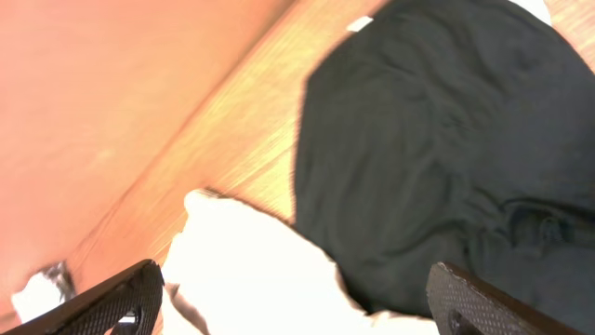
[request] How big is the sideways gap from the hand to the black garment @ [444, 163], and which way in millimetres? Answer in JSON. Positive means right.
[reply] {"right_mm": 152}
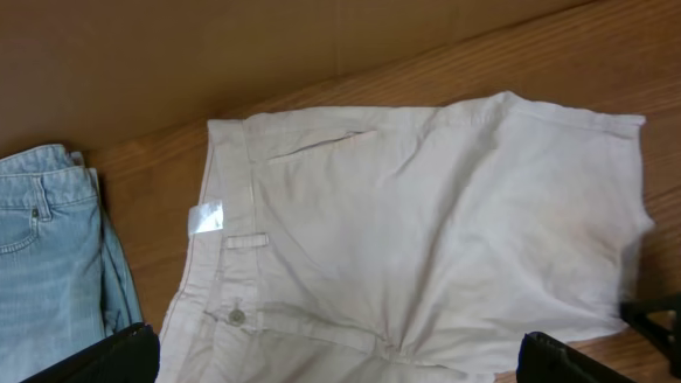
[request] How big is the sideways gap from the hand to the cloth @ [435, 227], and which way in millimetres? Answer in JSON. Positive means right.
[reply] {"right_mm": 108}
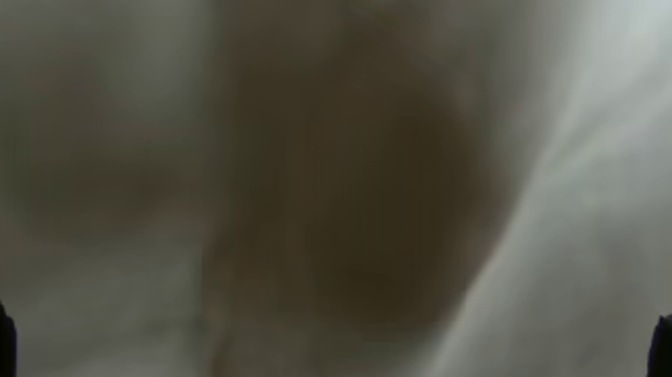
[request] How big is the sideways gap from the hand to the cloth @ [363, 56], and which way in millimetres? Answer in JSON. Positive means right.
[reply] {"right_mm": 5}
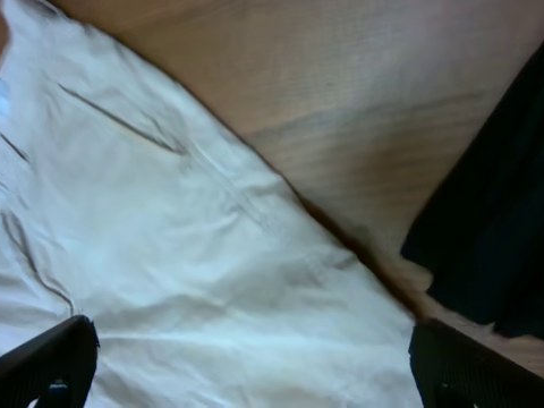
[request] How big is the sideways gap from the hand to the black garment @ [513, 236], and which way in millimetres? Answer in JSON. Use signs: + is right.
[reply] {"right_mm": 167}
